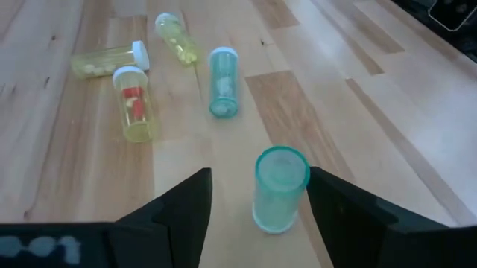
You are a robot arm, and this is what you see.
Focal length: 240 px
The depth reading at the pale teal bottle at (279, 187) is 9.7 cm.
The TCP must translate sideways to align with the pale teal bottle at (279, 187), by 0.6 cm right.
